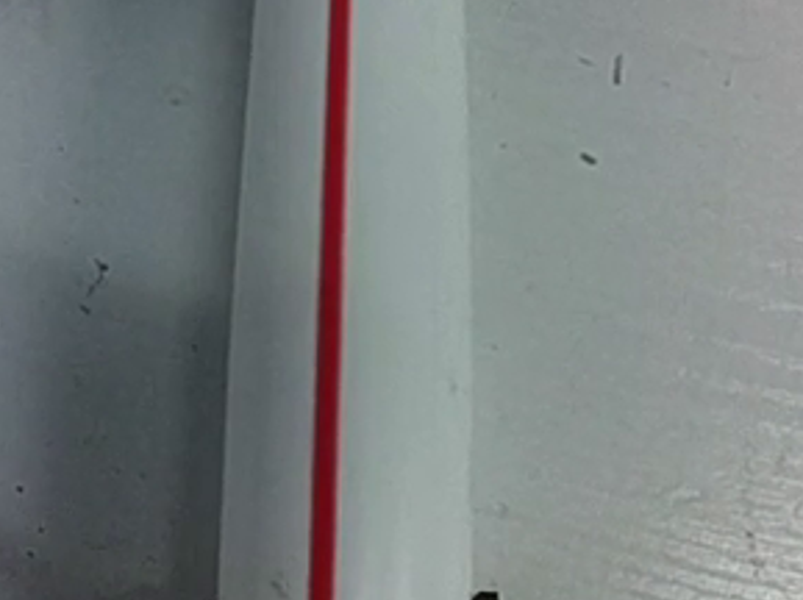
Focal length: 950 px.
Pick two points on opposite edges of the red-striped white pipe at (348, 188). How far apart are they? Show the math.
Real size ≈ 2.6 cm
Endpoints: (243, 188), (468, 188)
Apparent size = 468 - 243 = 225 px
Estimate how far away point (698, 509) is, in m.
0.098
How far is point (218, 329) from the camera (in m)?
0.116
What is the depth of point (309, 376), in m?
0.096
